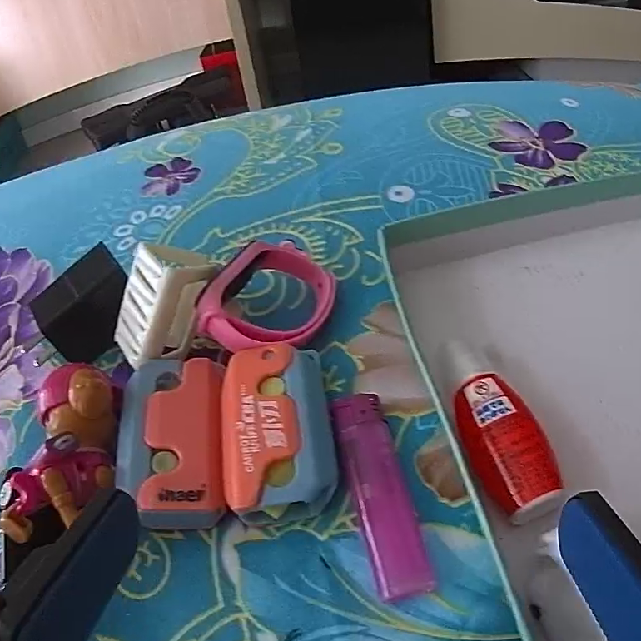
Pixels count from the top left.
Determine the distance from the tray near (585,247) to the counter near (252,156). 216 mm
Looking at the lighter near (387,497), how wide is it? 20 mm
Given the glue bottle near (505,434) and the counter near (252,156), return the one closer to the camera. the glue bottle
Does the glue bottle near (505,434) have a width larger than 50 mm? no
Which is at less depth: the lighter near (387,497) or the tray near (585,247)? the lighter
